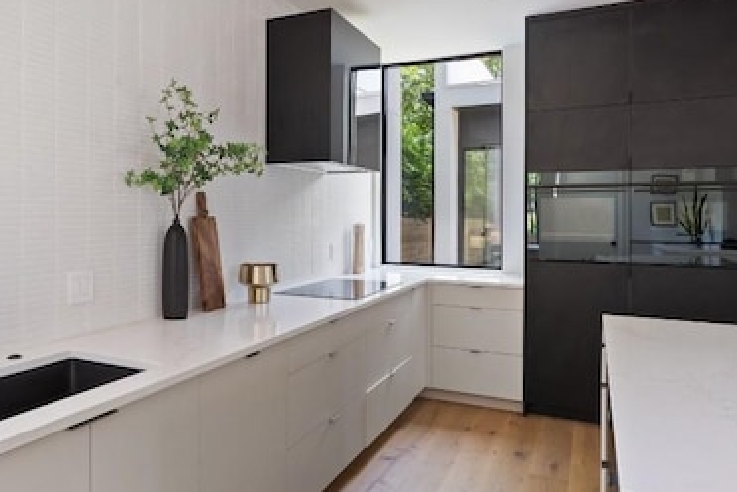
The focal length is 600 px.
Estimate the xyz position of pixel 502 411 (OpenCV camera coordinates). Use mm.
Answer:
(820, 1051, 4075)

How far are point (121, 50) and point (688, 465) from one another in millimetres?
2039

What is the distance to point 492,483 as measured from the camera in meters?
2.99

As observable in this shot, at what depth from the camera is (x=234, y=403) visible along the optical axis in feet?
6.11

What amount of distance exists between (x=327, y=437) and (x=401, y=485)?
51 centimetres

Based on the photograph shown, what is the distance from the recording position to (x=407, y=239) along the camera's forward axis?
5117 mm

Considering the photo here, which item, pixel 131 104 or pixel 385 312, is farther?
pixel 385 312

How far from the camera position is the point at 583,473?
10.4 ft

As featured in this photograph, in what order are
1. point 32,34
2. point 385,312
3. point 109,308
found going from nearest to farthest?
point 32,34, point 109,308, point 385,312

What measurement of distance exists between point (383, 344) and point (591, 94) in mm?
1929

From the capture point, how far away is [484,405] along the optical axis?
4166 millimetres

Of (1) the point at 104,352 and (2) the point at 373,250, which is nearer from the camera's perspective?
(1) the point at 104,352

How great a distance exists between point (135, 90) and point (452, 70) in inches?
130

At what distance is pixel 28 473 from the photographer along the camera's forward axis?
1122 millimetres

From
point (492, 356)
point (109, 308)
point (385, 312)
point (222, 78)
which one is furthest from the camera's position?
point (492, 356)

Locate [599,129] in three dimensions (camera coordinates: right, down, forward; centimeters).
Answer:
(132, -69, 376)

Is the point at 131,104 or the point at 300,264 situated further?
the point at 300,264

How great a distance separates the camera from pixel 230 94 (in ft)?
9.18

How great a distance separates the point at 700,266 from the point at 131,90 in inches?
124

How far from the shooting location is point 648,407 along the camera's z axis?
56.4 inches

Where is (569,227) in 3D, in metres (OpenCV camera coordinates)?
(1.18, -0.12, 3.87)

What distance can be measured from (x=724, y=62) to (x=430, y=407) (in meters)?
2.59

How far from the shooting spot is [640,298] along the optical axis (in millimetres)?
3741
